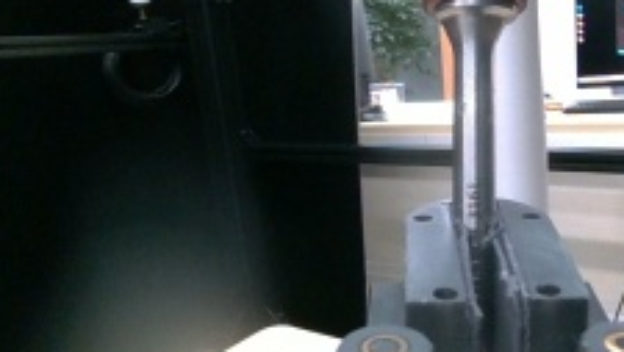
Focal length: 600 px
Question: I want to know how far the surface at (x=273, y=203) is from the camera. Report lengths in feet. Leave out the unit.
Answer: 5

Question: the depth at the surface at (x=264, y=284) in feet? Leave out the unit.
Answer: 5

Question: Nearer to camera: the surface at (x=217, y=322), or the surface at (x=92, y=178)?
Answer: surface at (x=92, y=178)

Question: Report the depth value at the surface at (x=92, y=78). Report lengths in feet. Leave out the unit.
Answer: 5

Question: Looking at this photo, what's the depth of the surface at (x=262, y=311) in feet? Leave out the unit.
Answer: 5

